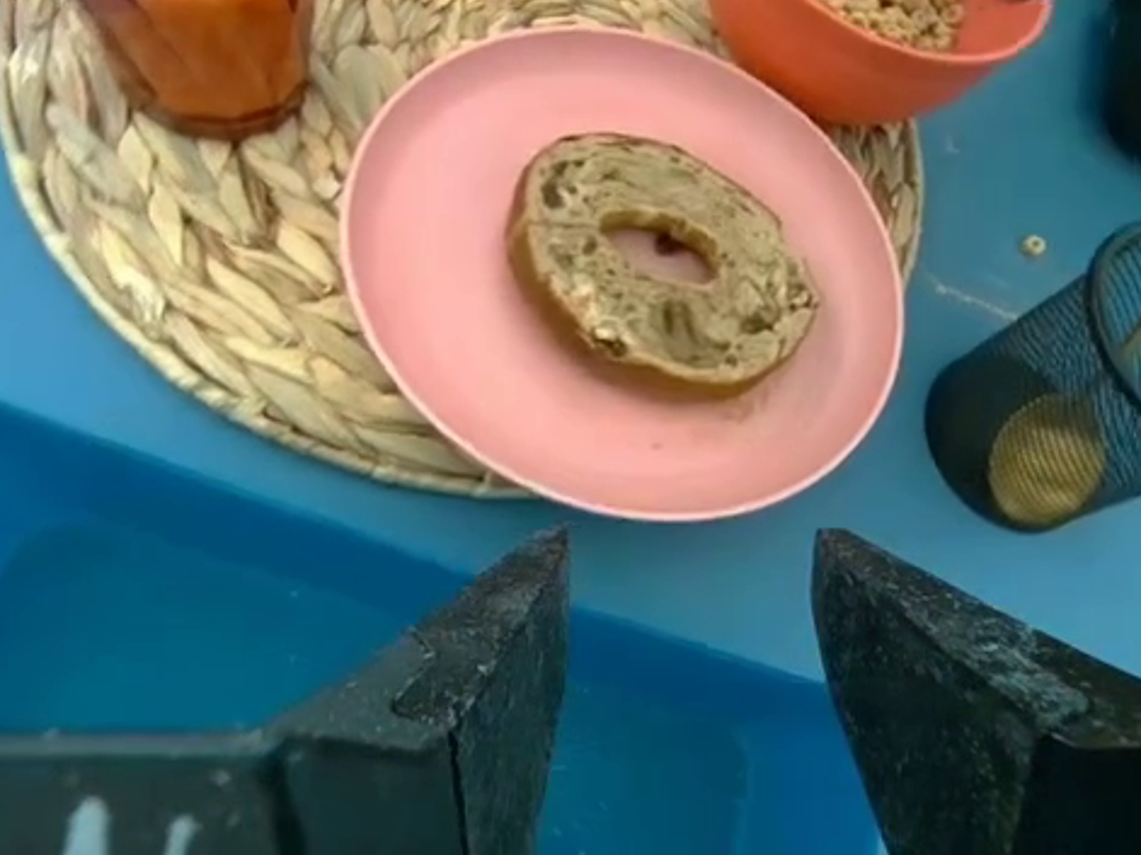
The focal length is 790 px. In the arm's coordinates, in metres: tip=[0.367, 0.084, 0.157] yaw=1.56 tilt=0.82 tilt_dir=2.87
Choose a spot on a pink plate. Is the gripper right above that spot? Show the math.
Pink plate: pixel (488, 301)
Spot straight below the gripper: (541, 689)
Gap right in the picture ≈ -0.027 m
Gap up in the picture ≈ 0.126 m
Picture right, in the arm's axes = (cos(yaw), sin(yaw)) = (cos(1.56), sin(1.56)) = (0.011, 1.000)
Picture up, in the arm's axes = (-sin(yaw), cos(yaw)) = (-1.000, 0.011)
Move = gap right × picture right + gap up × picture up = -0.027 × (0.011, 1.000) + 0.126 × (-1.000, 0.011) = (-0.126, -0.026) m
Target = tip + move = (0.367, 0.084) + (-0.126, -0.026) = (0.241, 0.058) m
Length of the move = √((-0.126)² + (-0.026)²) = 0.129 m
Lined up (within 0.02 m)? 0.129 ≥ 0.02, so no
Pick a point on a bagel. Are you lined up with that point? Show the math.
Bagel: pixel (662, 260)
Spot straight below the gripper: (541, 689)
Gap right in the picture ≈ 0.035 m
Gap up in the picture ≈ 0.153 m
Picture right, in the arm's axes = (cos(yaw), sin(yaw)) = (cos(1.56), sin(1.56)) = (0.011, 1.000)
Picture up, in the arm's axes = (-sin(yaw), cos(yaw)) = (-1.000, 0.011)
Move = gap right × picture right + gap up × picture up = 0.035 × (0.011, 1.000) + 0.153 × (-1.000, 0.011) = (-0.153, 0.037) m
Target = tip + move = (0.367, 0.084) + (-0.153, 0.037) = (0.214, 0.121) m
Length of the move = √((-0.153)² + 0.037²) = 0.157 m
Lined up (within 0.02 m)? 0.157 ≥ 0.02, so no
